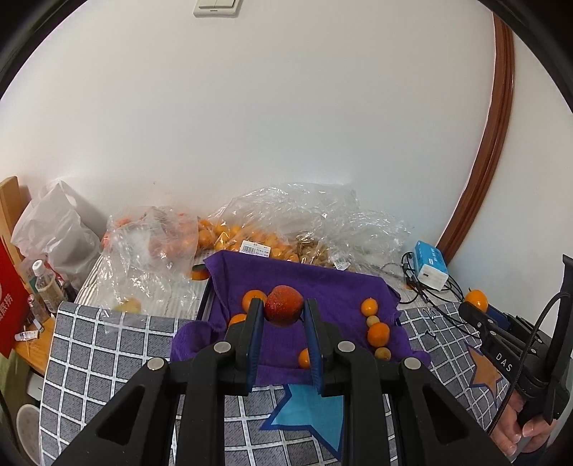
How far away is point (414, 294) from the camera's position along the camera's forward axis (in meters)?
0.457

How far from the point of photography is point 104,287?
24.8cm

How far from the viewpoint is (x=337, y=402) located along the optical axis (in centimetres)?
23.6

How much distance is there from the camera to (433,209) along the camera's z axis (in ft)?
1.795

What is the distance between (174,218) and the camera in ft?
1.234

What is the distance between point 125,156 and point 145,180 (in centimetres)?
7.8

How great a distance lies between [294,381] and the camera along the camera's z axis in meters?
0.238

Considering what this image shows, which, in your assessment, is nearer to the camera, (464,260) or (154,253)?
(154,253)

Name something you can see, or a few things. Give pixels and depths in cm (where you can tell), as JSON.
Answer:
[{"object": "red box", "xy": [10, 305]}, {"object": "red round fruit", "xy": [283, 305], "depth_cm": 11.1}]

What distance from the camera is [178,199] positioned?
441 mm

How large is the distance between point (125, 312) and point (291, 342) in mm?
250

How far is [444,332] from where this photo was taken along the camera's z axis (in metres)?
0.366

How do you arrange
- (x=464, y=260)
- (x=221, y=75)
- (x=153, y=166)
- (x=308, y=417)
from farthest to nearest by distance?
1. (x=464, y=260)
2. (x=153, y=166)
3. (x=221, y=75)
4. (x=308, y=417)

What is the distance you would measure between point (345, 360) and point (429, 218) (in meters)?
0.669

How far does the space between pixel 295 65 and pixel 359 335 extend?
1.636 feet

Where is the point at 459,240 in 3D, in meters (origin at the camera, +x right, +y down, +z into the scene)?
(0.587, -0.027, 0.561)

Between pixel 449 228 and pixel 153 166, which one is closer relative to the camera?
pixel 153 166

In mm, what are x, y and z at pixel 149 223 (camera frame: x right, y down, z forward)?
(-224, -42, 321)
